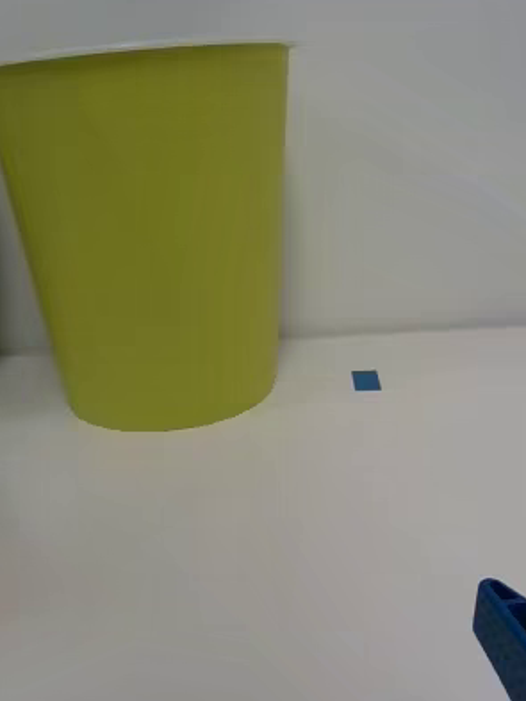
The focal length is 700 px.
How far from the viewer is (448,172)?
1.922 ft

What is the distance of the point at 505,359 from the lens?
0.55 m

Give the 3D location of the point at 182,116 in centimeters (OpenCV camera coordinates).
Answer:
(-4.4, -12.7, 39.0)

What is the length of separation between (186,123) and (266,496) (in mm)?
210

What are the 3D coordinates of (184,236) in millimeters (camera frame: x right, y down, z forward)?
(-47, -67, 418)

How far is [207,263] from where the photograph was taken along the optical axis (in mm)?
431

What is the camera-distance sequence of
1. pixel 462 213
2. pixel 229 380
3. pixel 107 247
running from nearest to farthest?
pixel 107 247 → pixel 229 380 → pixel 462 213

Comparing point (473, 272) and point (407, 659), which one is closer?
point (407, 659)

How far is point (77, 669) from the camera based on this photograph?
264mm

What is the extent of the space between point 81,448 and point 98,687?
0.21 meters

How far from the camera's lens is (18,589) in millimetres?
312

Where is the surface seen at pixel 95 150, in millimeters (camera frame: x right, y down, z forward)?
(-93, -110, 390)

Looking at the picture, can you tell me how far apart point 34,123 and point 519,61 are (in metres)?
0.37

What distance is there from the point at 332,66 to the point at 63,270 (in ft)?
0.90

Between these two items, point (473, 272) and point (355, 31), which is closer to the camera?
point (355, 31)

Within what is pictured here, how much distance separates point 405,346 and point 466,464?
20.0 centimetres

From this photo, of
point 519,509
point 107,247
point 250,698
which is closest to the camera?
point 250,698

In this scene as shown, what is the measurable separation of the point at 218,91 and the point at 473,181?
276 millimetres

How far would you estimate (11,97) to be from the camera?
1.277ft

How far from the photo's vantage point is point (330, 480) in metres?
0.39

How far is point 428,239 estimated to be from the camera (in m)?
0.60

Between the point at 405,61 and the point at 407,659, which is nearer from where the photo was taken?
the point at 407,659

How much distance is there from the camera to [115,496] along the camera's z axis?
1.266ft
